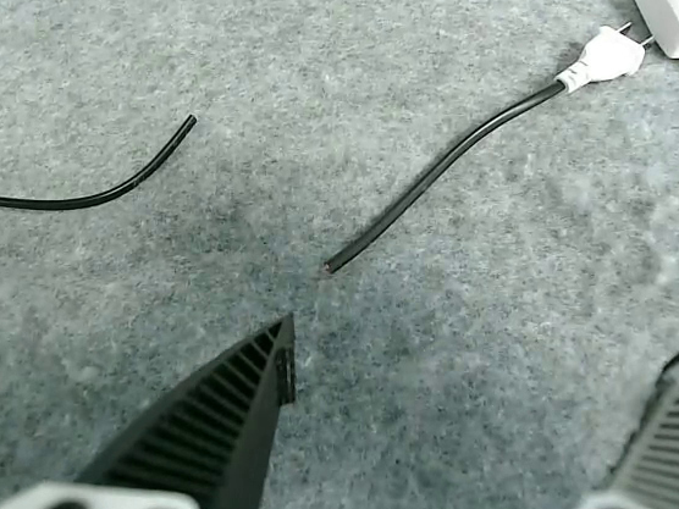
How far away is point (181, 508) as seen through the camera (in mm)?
73

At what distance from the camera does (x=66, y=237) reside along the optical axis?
0.22 metres

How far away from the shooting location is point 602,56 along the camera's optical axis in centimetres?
24.1

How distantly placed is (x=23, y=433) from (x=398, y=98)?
0.20m

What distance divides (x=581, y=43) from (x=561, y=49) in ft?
0.04

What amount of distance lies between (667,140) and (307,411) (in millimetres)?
182

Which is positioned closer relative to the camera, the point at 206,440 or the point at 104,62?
the point at 206,440

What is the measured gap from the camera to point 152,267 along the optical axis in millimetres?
214

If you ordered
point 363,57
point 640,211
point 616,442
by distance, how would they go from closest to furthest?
point 616,442 < point 640,211 < point 363,57

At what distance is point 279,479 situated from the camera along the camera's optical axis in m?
0.18

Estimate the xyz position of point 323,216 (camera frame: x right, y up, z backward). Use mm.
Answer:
(-7, 15, -221)

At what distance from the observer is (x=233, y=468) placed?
0.09m

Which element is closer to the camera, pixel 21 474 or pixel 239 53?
pixel 21 474

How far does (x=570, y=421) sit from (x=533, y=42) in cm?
17.5

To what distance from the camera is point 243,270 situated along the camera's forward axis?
211mm

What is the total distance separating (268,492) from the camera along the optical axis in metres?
0.17

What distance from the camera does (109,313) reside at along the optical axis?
204 mm

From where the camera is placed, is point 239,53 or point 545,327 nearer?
point 545,327

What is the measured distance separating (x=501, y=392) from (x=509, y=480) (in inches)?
1.06

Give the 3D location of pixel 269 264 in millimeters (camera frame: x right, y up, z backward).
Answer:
(-27, -4, -212)

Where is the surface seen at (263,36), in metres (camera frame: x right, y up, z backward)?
(-0.038, 0.108, -0.274)

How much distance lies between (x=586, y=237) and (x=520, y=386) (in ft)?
0.21

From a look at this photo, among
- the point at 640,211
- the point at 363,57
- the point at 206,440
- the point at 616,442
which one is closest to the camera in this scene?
the point at 206,440
